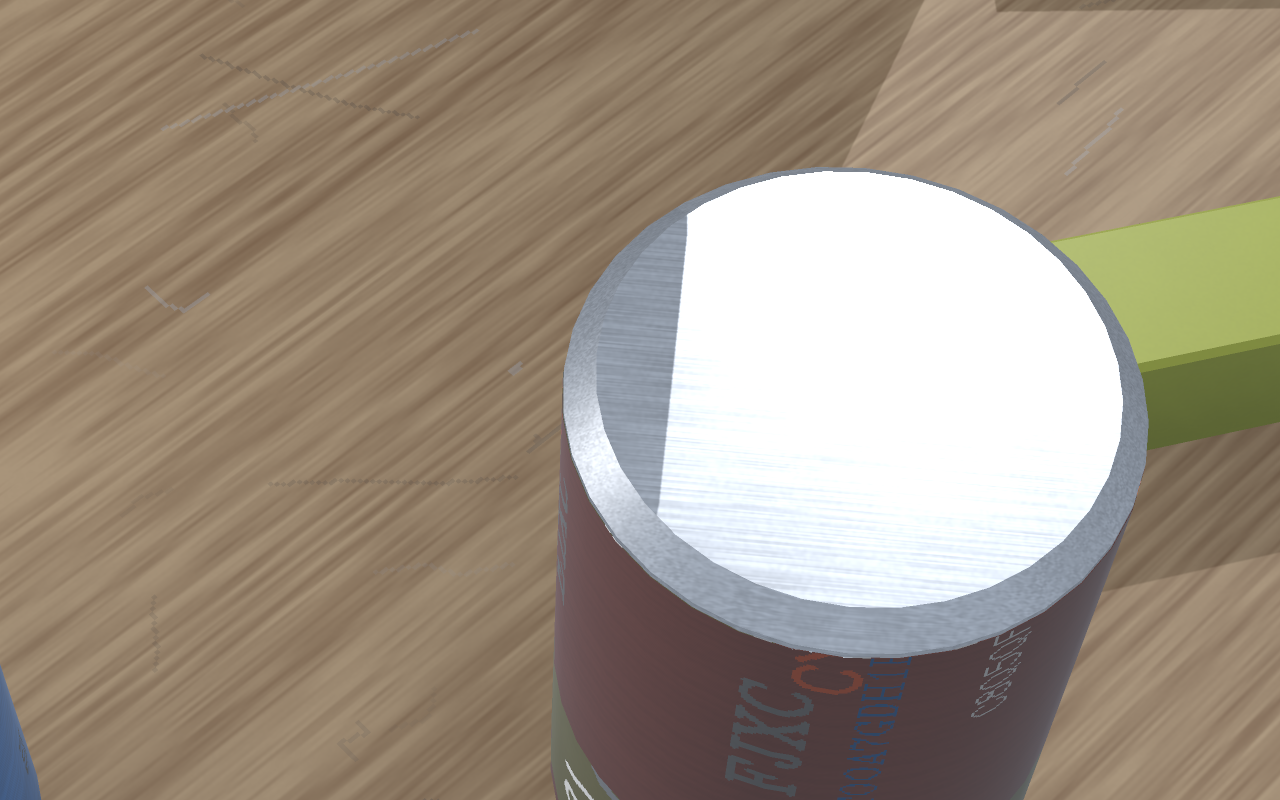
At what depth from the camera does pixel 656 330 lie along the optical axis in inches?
13.07

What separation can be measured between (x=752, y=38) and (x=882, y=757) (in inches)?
8.14

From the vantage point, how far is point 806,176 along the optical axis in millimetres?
347

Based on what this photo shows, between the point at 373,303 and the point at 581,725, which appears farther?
the point at 373,303

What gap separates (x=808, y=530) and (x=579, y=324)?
0.04 meters

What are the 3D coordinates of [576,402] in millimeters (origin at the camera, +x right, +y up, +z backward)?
(-8, 0, -328)

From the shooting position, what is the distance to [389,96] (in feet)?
1.62

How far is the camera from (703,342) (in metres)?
0.33

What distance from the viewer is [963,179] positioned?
0.49 metres

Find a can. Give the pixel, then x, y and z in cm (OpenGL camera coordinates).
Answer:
(833, 496), at (2.3, -1.2, -31.9)

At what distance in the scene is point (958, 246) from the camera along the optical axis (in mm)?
342

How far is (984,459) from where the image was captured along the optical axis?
0.32 metres

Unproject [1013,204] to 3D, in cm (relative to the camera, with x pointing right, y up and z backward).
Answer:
(6.9, 3.6, -48.7)

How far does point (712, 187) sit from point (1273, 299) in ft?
0.34

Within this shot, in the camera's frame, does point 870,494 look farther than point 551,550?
No

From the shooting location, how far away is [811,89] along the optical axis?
0.50 metres

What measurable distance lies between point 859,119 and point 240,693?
6.40 inches
